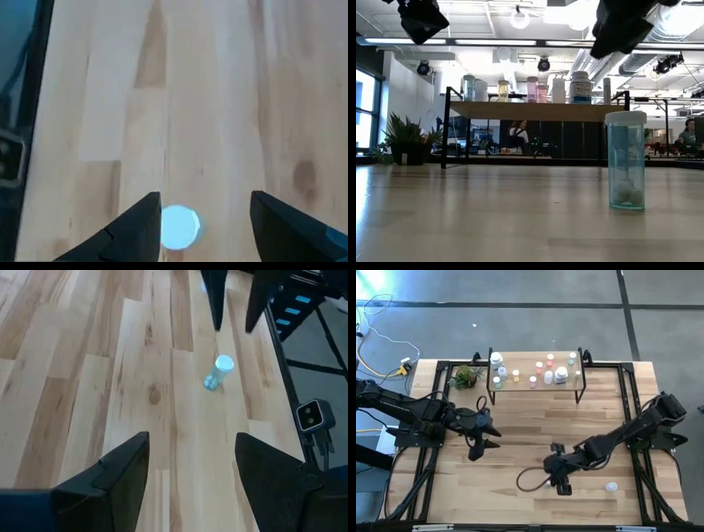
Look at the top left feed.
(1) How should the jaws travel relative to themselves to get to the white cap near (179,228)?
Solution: The fingertips need to go 1.3 centimeters to the left, 4.8 centimeters down and 5.3 centimeters forward.
